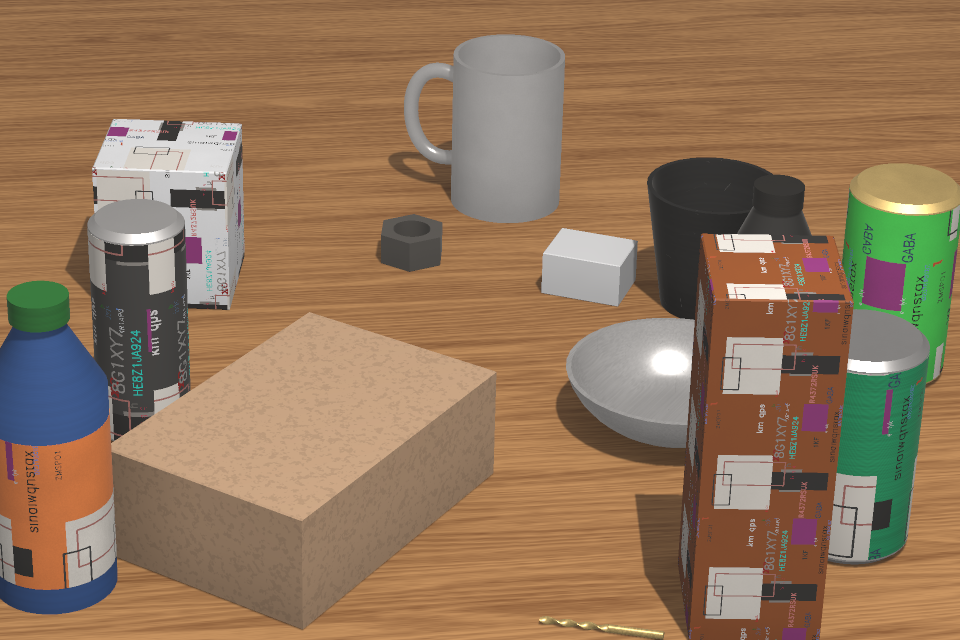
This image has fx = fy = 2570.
the depth at the spot at pixel (689, 511) in m? Roughly is fine. Answer: 1.3
Tell me the distance from the camera to the spot at pixel (533, 151). Answer in m. Roughly is fine. Answer: 1.7
what is distance of the can located at (139, 307) to the camera
Answer in m. Roughly is fine. Answer: 1.4
What distance is there between the spot at pixel (728, 227) and the box located at (188, 184) in m? Roughly is fine. Answer: 0.3
So which is further, the spot at pixel (123, 506) or the mug located at (499, 126)? Answer: mug located at (499, 126)
What's the z-distance of the box located at (188, 184) from the camera in m? Roughly is fine. Answer: 1.6
Tell me the distance from the viewpoint to the spot at pixel (728, 227). Answer in m. Roughly is fine. Answer: 1.6
